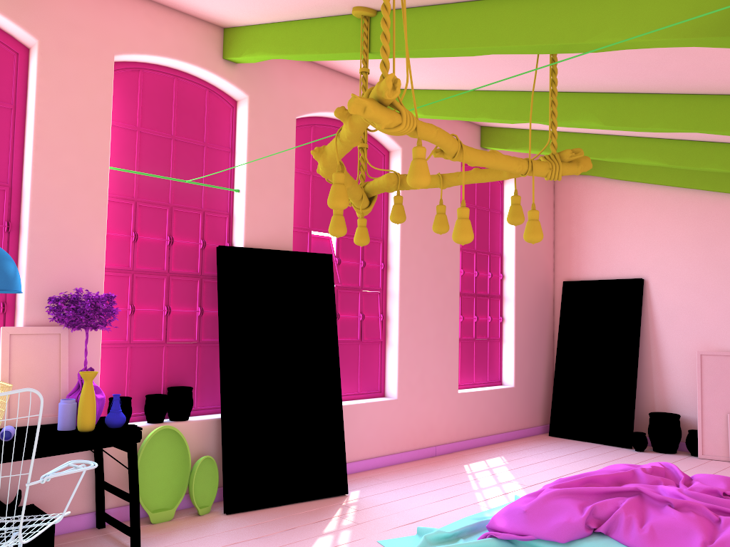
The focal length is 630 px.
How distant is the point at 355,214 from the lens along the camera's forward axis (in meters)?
6.94

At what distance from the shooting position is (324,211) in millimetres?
6627

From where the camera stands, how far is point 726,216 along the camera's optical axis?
25.5 feet

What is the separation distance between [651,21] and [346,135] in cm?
147

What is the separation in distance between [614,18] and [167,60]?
12.1 feet

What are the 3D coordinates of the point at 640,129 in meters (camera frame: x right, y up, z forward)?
(2.14, 1.18, 4.92)

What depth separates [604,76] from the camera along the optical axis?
4636 millimetres

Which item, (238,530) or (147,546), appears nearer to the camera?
(147,546)

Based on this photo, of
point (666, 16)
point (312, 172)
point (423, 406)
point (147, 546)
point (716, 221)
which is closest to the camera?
point (666, 16)

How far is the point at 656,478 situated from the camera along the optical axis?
4.70 meters

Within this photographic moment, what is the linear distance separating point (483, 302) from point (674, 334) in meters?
2.44

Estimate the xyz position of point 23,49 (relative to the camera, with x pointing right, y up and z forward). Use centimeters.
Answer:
(-251, 170, 464)

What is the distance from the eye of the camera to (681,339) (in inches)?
318

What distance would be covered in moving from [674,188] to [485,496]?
5005 millimetres

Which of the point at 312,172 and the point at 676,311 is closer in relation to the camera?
the point at 312,172

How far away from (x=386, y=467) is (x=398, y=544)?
2.32m

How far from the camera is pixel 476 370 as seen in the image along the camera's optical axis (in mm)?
8381

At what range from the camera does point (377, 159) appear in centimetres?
720

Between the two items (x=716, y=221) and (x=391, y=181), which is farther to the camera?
(x=716, y=221)

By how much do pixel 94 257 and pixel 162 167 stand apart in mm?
1062

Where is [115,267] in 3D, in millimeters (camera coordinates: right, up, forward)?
(-1999, 107, 5072)

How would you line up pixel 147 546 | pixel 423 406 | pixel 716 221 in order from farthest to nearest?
pixel 716 221, pixel 423 406, pixel 147 546

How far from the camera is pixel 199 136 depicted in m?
5.64
